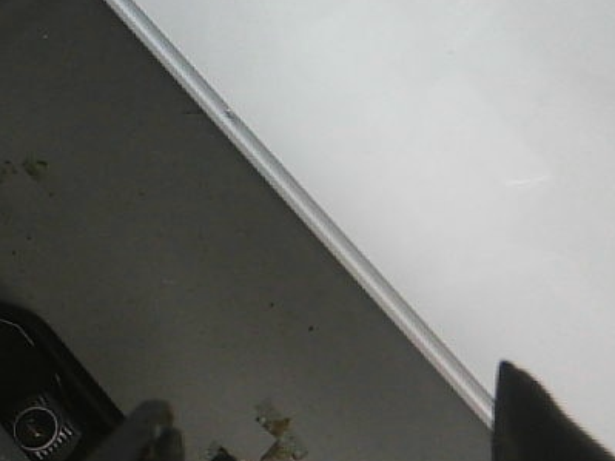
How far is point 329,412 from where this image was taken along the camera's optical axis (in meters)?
1.094

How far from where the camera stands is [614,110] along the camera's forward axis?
0.327 metres

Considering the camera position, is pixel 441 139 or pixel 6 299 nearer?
pixel 441 139

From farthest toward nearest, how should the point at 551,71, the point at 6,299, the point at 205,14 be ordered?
1. the point at 6,299
2. the point at 205,14
3. the point at 551,71

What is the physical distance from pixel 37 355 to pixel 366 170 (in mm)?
678

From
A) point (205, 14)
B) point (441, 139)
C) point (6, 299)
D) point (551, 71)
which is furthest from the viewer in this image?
point (6, 299)

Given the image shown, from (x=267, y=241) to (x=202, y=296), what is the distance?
0.420ft

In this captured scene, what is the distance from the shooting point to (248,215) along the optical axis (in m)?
1.164

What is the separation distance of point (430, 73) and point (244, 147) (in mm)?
142

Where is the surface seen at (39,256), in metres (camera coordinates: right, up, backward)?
(-0.390, -0.038, -1.121)

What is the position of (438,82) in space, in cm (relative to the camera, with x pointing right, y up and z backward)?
(6.5, 7.3, -37.4)

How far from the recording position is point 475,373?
0.435m

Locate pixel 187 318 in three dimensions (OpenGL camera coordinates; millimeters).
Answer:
(-176, -129, -1115)

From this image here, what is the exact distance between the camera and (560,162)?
1.152ft

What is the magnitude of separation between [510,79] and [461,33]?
3.2 centimetres

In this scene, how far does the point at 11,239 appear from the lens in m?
1.124

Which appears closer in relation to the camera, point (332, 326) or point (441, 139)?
point (441, 139)

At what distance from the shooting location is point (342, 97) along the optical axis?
41.3 cm

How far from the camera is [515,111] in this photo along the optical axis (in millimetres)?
355

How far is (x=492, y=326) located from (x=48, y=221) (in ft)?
2.864

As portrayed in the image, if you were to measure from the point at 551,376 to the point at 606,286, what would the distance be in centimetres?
6.7

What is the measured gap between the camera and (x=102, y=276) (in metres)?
1.121

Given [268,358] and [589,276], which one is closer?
[589,276]
